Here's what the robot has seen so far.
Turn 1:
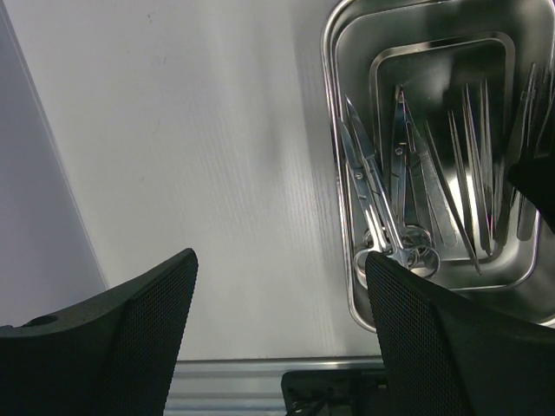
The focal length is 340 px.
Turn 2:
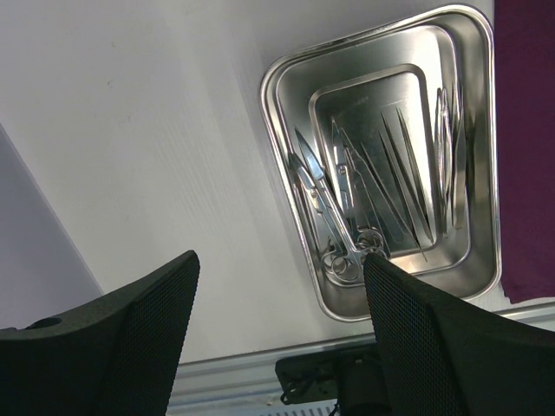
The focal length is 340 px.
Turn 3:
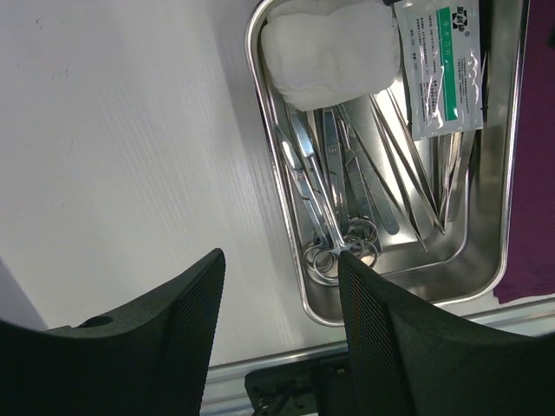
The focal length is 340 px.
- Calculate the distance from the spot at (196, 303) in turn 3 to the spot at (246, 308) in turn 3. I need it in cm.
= 22
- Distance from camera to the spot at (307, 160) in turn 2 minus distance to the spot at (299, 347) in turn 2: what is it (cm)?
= -10
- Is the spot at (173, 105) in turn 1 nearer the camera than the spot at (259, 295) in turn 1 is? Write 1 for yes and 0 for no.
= 1
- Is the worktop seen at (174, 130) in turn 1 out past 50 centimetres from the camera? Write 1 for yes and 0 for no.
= 0
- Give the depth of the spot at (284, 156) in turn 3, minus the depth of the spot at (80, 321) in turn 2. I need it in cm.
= 18
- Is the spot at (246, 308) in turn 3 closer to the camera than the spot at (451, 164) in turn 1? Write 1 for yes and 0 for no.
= 0
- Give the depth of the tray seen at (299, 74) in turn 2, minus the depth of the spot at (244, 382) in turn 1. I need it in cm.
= -9
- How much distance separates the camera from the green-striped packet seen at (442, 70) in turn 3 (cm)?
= 23
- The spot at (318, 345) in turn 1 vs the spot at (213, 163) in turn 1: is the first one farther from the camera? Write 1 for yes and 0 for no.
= 1
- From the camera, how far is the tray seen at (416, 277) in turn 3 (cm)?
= 30
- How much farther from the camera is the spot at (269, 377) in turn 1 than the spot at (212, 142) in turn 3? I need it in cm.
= 10
